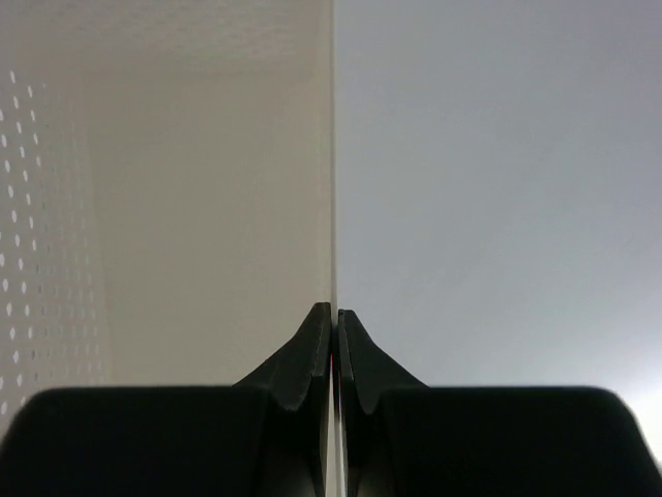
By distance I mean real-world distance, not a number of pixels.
Measured point to point, point 572,42 and point 399,223 are 28 cm apart.
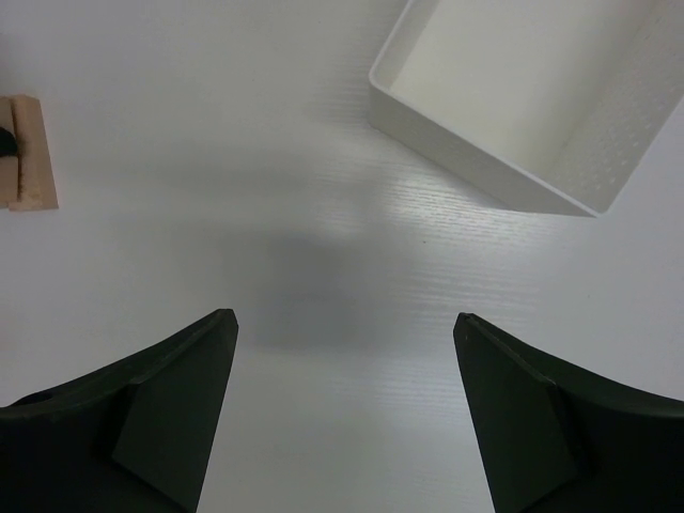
Measured point to point, point 134,350 and point 181,92 are 18 cm apart.
